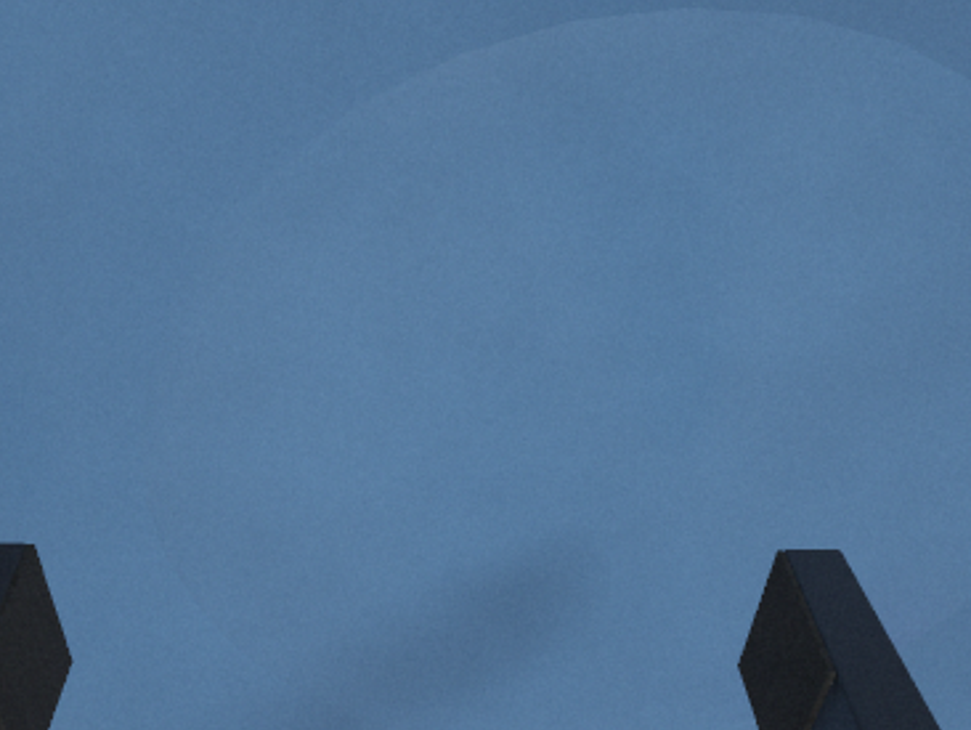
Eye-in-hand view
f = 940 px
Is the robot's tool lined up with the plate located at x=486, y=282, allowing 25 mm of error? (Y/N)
N

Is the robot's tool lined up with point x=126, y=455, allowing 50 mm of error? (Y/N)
Y

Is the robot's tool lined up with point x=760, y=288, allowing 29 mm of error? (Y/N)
N

